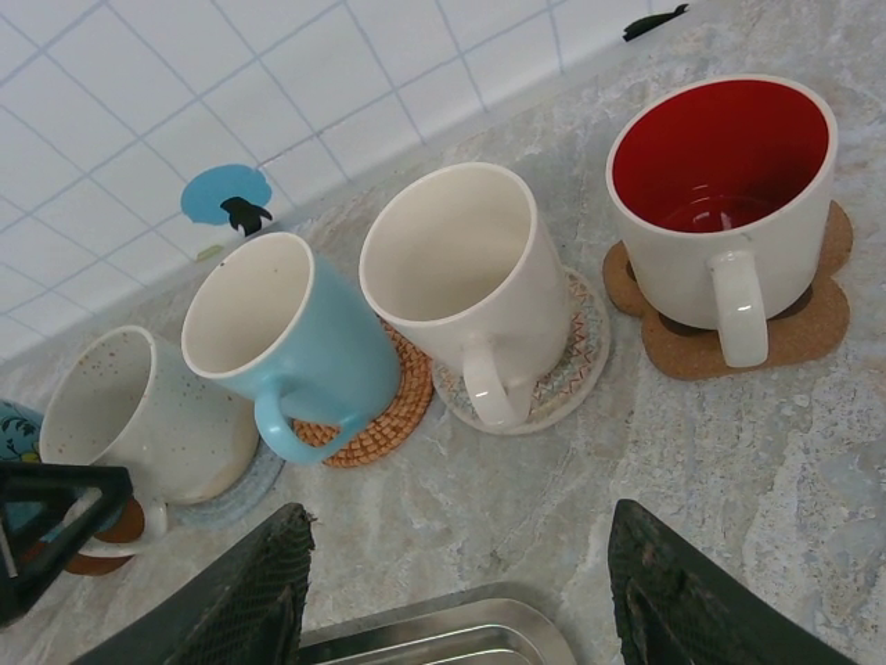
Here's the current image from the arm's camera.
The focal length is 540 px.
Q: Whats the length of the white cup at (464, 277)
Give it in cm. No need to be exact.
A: 11
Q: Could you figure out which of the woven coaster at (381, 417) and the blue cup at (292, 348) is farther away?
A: woven coaster
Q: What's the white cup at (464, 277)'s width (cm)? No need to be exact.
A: 7
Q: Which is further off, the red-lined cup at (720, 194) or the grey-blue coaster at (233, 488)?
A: grey-blue coaster
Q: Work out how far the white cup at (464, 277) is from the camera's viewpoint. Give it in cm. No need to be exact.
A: 29
